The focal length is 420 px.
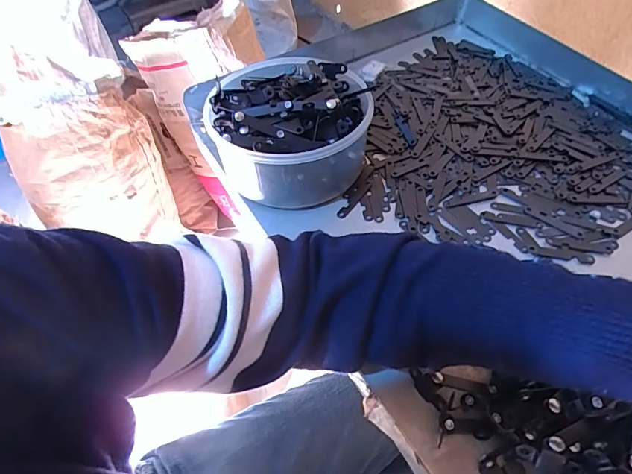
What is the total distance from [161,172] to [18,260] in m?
1.080

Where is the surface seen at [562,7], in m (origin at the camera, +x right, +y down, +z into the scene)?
(0.733, -0.681, 1.212)

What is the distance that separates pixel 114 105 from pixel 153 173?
20.7 cm

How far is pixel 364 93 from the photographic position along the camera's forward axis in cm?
38.3

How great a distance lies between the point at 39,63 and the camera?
3.702ft

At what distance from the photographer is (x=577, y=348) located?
17.3 centimetres

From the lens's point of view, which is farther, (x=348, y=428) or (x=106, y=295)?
(x=348, y=428)

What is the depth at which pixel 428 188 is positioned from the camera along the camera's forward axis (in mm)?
389

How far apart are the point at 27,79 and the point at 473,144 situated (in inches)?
46.22

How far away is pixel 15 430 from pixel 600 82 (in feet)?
1.913

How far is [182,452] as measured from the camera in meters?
0.461

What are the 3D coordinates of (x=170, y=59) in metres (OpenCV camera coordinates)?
(-0.364, -0.446, 1.064)

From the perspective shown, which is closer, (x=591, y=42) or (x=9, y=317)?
(x=9, y=317)

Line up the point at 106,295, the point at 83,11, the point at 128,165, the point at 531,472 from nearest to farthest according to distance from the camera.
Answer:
1. the point at 106,295
2. the point at 531,472
3. the point at 128,165
4. the point at 83,11

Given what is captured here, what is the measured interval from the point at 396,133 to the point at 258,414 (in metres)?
0.353

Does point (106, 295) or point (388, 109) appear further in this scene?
point (388, 109)

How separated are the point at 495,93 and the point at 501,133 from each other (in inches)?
2.98

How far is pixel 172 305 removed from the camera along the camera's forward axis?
20.5cm

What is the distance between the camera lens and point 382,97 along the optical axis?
48.2 cm

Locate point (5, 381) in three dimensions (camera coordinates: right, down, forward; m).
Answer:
(-0.114, 0.053, 0.158)

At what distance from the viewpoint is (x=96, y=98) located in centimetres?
91.3

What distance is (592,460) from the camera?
0.218 meters

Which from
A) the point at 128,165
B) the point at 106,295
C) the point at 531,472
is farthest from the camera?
the point at 128,165
